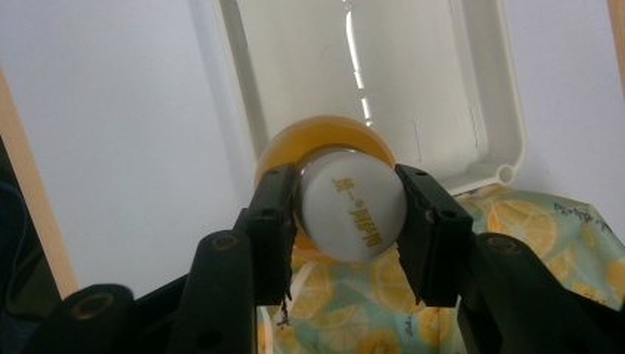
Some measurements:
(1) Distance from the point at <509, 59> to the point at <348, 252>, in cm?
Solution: 23.2 cm
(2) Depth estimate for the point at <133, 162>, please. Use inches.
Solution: 9.1 in
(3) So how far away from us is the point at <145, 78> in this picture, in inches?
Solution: 9.0 in
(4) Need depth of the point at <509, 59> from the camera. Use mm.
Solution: 240 mm
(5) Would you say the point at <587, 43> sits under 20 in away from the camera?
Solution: yes
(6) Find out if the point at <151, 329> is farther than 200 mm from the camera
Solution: no
